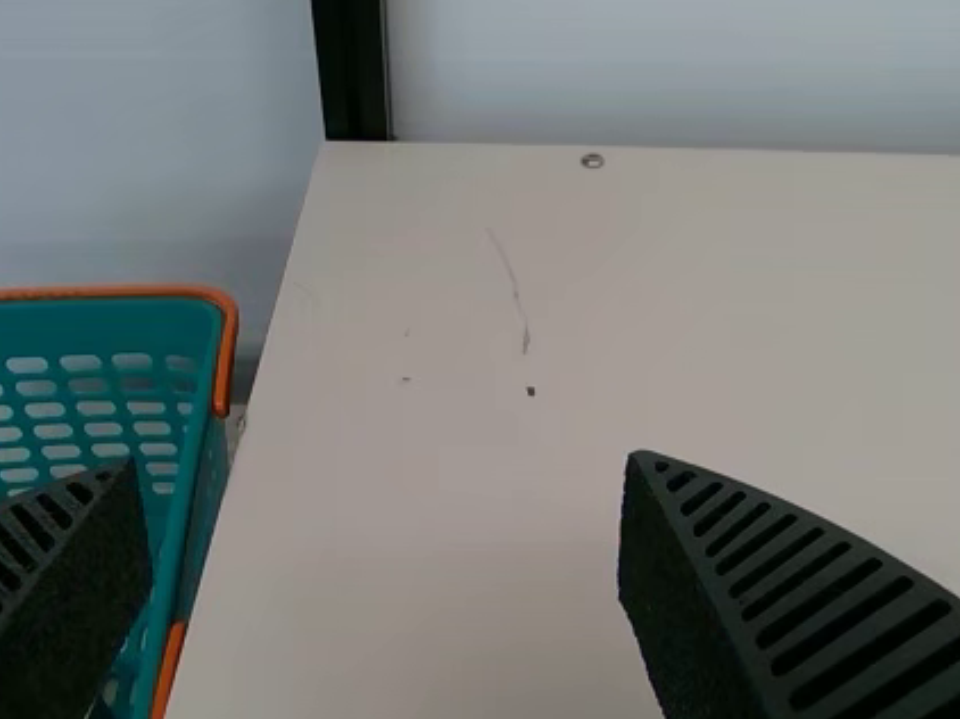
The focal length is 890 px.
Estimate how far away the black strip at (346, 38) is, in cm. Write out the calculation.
Actual span: about 4.1 cm
Edge pixels: (314, 40), (384, 36)
Span in the image = sqrt((384 - 314)^2 + (40 - 36)^2) = 70 px
Depth = focal length * actual span / span in the image = 890 * 4.1 / 70 = 52.1 cm
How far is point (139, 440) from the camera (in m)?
0.606
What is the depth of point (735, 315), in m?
0.447
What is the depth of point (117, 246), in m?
0.685
